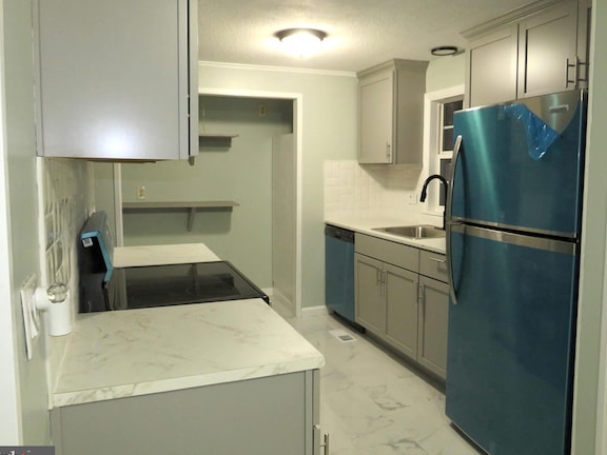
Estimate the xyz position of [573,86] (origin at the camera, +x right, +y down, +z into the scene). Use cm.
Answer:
(132, -69, 242)

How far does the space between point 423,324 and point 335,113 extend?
2.18m

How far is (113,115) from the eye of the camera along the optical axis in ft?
3.90

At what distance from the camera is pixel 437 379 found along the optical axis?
3282 mm

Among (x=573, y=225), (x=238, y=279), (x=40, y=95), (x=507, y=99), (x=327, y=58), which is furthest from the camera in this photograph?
(x=327, y=58)

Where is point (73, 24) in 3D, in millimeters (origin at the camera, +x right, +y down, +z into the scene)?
(-525, -463, 1138)

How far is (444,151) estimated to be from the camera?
13.3ft

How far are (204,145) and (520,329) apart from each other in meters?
3.66

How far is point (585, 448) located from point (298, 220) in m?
3.05

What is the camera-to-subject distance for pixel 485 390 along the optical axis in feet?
7.71

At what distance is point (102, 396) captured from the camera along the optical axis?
45.7 inches

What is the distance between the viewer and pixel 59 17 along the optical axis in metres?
1.12

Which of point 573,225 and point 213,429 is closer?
point 213,429

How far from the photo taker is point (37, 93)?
3.66ft

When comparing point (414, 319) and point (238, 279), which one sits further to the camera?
point (414, 319)

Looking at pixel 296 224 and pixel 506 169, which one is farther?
pixel 296 224

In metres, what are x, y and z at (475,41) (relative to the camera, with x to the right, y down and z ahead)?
(1.07, -1.16, 3.07)

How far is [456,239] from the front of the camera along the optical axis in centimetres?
246

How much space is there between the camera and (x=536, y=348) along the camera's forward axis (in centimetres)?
202

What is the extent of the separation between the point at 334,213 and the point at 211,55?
68.9 inches

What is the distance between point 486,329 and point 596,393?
600 mm

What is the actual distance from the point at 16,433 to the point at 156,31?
35.6 inches

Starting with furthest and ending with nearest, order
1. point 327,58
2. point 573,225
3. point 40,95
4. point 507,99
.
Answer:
point 327,58, point 507,99, point 573,225, point 40,95
